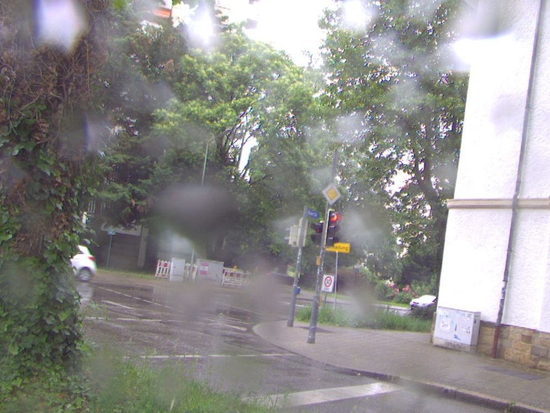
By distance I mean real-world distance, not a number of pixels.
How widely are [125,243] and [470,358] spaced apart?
135 ft

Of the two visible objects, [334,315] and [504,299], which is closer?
[504,299]

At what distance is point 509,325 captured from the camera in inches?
501

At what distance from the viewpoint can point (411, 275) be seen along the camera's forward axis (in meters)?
67.2

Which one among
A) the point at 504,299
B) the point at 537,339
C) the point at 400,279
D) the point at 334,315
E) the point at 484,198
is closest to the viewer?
the point at 537,339

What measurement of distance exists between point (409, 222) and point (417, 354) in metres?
10.6

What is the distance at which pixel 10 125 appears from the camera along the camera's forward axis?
14.6 ft

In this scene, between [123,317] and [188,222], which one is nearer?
[123,317]

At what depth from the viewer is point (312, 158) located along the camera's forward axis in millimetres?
37080

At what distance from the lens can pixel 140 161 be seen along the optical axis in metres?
34.2

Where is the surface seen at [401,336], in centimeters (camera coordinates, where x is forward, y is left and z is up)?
(1575, -383, -375)

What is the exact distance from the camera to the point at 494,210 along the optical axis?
13.6 meters

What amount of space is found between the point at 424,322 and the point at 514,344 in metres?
10.6

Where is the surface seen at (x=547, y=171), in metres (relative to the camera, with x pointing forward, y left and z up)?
(12.75, -6.61, 0.83)

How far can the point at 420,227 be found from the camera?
81.9 feet

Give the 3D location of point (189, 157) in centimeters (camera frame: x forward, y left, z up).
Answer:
(3410, 518, 279)

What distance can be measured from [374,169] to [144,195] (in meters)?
16.3

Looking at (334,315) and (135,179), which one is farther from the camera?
(135,179)

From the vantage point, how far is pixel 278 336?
13.9m

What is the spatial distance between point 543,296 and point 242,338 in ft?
23.2

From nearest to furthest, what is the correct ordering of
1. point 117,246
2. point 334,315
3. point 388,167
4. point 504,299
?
point 504,299
point 334,315
point 388,167
point 117,246

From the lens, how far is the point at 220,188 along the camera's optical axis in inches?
1507

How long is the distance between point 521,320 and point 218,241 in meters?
30.2
